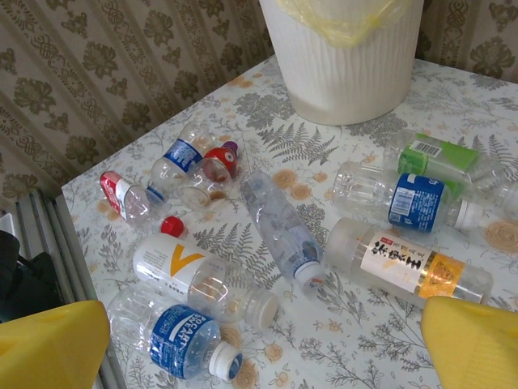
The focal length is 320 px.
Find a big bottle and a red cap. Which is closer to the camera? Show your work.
Big bottle: at (216, 287), depth ≈ 34.3 cm
Red cap: at (171, 227), depth ≈ 45.6 cm
Comparison: 34.3 < 45.6
Answer: big bottle
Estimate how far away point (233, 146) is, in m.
0.542
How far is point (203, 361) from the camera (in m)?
0.308
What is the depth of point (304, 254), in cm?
35.1
